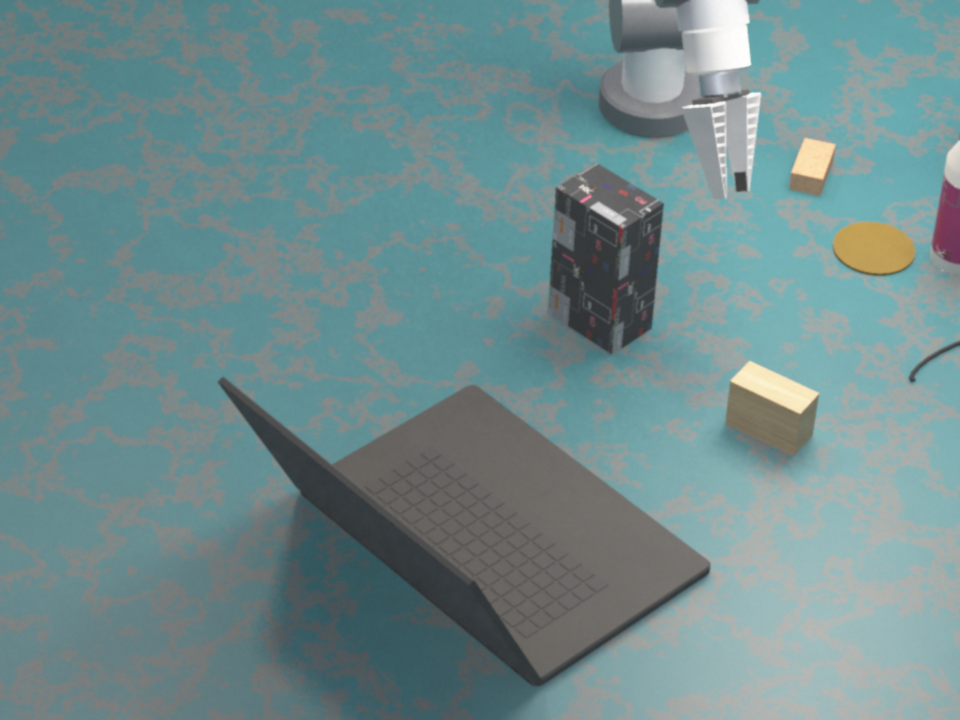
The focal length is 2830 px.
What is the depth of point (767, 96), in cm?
345.6
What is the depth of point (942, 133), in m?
3.410
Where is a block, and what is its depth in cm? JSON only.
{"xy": [771, 408], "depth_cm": 295.2}
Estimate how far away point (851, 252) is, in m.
3.226
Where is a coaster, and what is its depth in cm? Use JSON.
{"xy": [874, 248], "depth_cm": 323.3}
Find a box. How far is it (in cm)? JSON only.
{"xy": [604, 257], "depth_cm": 301.3}
